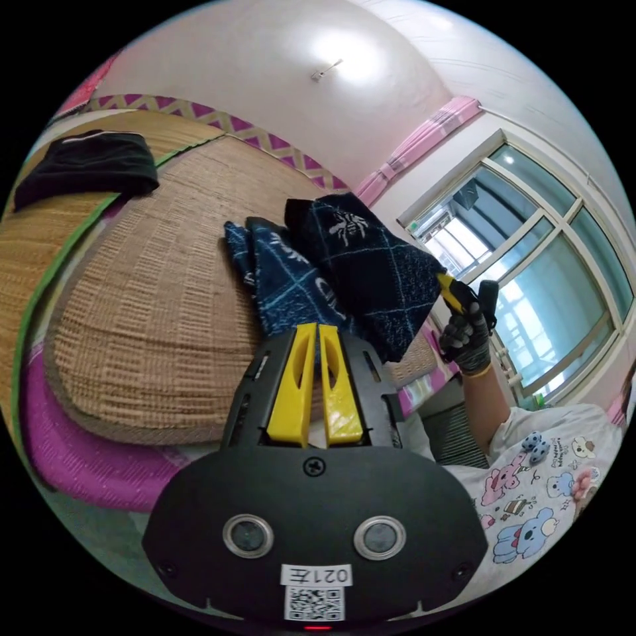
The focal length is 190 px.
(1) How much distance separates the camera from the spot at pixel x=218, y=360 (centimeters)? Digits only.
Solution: 14.7
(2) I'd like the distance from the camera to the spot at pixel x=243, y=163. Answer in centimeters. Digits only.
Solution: 52.2
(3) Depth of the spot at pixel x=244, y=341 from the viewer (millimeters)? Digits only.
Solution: 173
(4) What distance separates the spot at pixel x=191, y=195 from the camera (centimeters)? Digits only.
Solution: 23.6
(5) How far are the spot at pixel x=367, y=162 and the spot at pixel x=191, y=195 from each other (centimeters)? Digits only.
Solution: 178.2
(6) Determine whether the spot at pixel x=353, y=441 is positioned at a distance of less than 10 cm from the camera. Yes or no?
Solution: Yes
